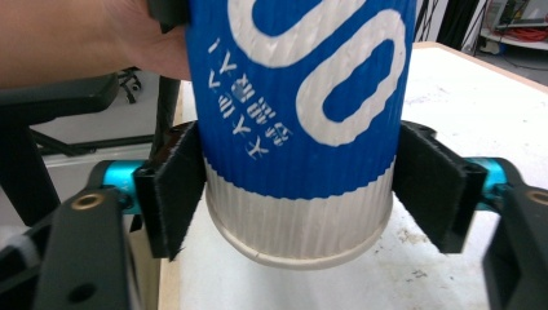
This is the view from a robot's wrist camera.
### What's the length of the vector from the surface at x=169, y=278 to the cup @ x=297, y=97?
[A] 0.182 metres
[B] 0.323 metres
[A]

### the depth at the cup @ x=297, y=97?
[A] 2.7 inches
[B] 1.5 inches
[A]

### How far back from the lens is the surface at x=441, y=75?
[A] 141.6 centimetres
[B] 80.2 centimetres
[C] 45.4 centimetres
[C]

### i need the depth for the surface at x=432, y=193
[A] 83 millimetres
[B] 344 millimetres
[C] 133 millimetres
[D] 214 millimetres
[A]

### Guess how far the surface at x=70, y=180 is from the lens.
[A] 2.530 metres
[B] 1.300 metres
[B]

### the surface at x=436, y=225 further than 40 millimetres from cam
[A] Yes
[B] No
[A]

